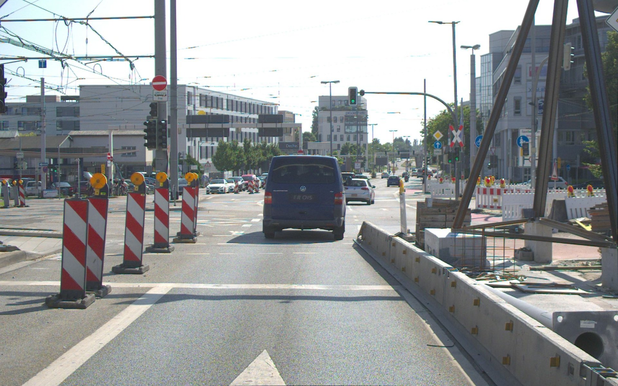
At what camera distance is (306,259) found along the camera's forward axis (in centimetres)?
1936

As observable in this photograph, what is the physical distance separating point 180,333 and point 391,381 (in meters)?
2.96

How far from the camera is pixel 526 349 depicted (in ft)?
25.0

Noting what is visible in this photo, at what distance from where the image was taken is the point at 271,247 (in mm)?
22253

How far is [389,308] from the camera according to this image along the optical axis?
12391 millimetres

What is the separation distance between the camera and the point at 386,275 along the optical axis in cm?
1641

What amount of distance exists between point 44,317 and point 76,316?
0.58m

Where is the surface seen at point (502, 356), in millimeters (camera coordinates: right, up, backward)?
(1479, -1255, -8321)

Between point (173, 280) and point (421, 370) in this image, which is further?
point (173, 280)

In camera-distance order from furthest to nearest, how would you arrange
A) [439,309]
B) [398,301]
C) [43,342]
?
1. [398,301]
2. [439,309]
3. [43,342]

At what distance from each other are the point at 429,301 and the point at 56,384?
6004 millimetres

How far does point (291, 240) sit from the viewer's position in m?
24.5

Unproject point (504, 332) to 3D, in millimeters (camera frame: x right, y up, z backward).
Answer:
(1488, -1075, -8318)

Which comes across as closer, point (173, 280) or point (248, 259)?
point (173, 280)

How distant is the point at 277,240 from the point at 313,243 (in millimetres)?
882

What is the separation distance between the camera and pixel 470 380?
817 cm

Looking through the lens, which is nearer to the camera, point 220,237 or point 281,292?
point 281,292

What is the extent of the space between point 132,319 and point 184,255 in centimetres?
841

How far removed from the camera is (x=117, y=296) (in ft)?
43.9

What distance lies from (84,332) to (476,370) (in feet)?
12.7

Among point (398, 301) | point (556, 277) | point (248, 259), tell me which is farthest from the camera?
point (248, 259)

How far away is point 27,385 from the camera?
25.8 ft

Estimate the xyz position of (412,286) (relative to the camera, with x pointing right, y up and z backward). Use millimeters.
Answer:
(1410, -1298, -14793)
